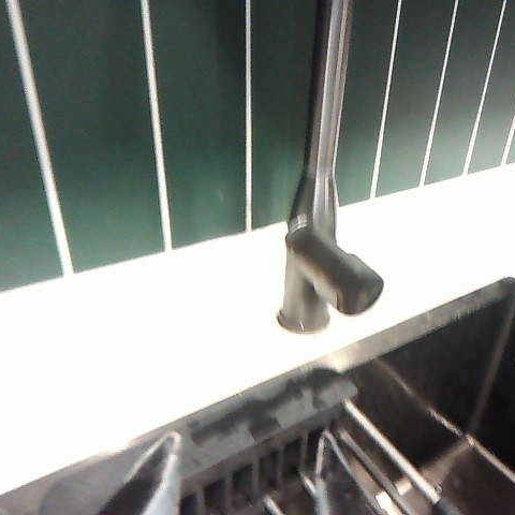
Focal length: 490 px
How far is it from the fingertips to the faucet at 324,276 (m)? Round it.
The distance separating the faucet at 324,276 from the fingertips is 0.23 metres.
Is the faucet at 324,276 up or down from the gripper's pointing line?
In the tool frame, pointing straight at the faucet at 324,276 requires the gripper to move down.
